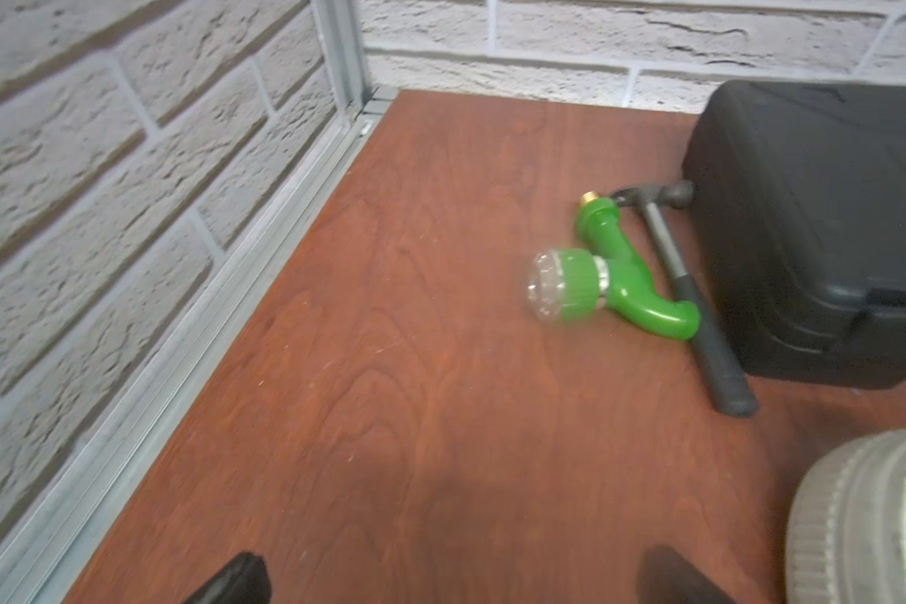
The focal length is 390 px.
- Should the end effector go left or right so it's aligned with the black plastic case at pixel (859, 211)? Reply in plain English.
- My answer: right.
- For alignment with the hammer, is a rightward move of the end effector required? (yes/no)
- Yes
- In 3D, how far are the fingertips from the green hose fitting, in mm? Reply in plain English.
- I estimate 160mm.
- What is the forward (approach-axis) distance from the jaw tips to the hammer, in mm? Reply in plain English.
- Roughly 102mm.
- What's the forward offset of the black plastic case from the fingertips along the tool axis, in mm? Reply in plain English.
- Close to 124mm.
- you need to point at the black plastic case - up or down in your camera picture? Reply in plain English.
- Go up.
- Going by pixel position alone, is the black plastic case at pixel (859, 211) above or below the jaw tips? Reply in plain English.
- The black plastic case at pixel (859, 211) appears above the jaw tips in the picture.
